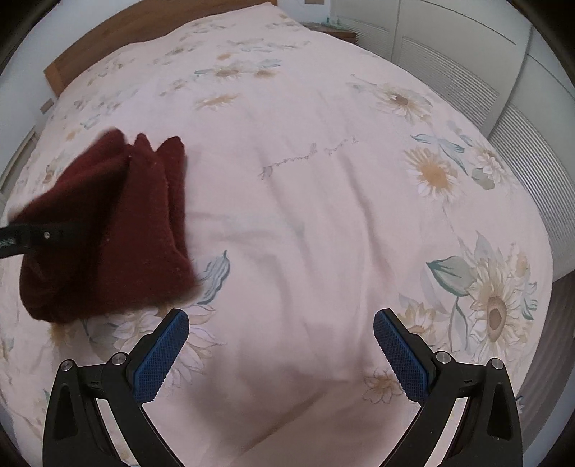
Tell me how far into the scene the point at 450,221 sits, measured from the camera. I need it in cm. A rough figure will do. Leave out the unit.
19

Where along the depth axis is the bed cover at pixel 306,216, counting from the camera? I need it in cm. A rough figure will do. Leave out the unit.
21

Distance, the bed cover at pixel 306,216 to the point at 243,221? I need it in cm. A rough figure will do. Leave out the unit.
6

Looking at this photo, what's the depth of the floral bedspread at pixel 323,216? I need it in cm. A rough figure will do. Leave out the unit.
20

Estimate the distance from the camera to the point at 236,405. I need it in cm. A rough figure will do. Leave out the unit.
14

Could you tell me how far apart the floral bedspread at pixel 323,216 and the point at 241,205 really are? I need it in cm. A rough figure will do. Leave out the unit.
8

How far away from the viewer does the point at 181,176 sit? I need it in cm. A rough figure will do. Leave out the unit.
23

